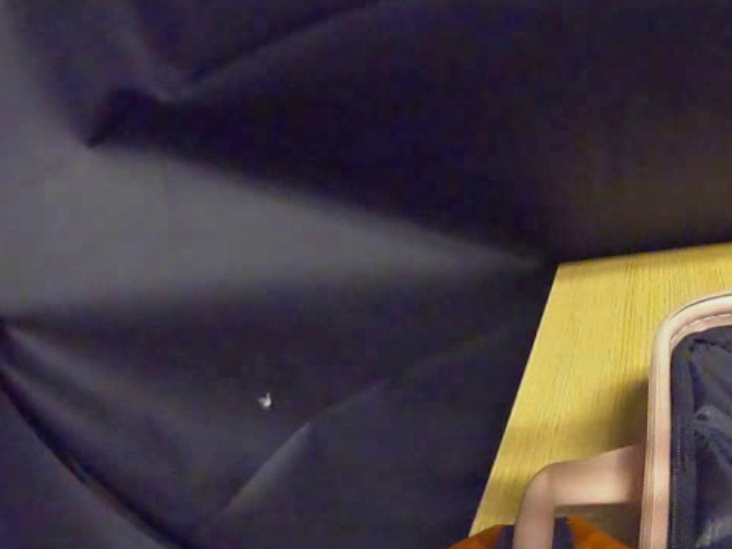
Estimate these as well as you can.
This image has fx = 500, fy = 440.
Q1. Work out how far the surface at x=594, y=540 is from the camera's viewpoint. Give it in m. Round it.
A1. It's roughly 0.10 meters from the lens.

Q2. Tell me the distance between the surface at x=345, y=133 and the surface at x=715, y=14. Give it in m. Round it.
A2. 0.24 meters

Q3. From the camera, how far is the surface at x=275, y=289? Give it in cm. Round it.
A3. Close to 40 centimeters.

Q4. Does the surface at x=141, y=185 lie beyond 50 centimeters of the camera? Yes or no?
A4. no

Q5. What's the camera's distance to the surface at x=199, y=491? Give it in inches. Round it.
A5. It's roughly 15 inches from the lens.

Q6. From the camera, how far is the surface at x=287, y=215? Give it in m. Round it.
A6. Estimated at 0.38 meters.

